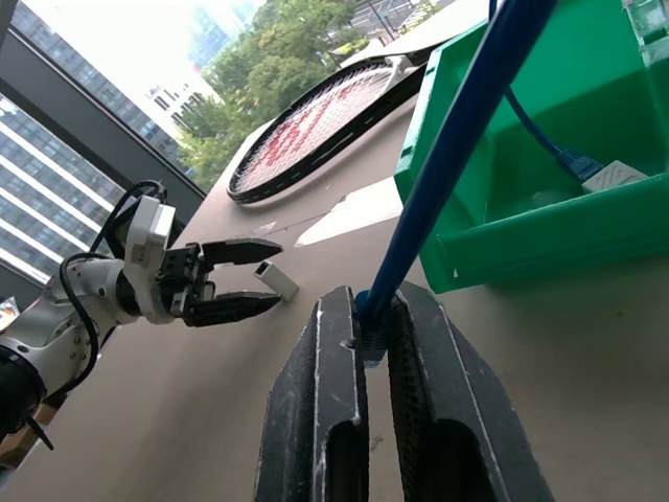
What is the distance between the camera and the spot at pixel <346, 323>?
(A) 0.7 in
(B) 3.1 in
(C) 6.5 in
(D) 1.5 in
B
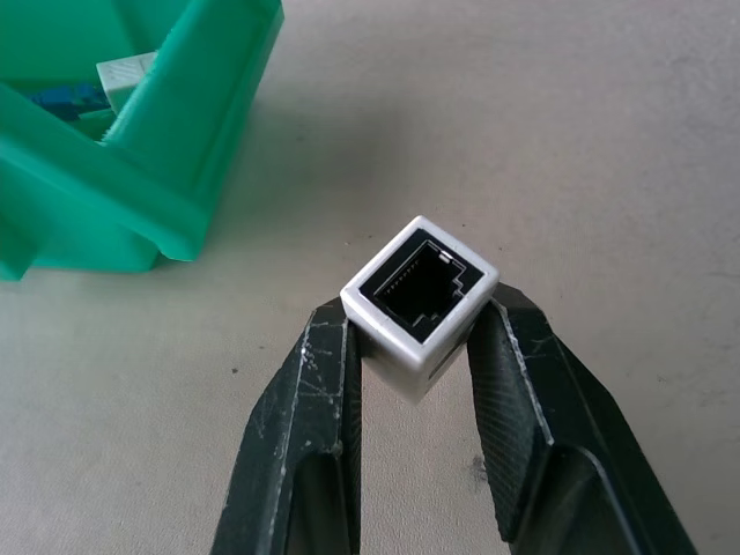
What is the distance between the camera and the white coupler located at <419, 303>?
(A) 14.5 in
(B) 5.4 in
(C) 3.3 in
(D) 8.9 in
C
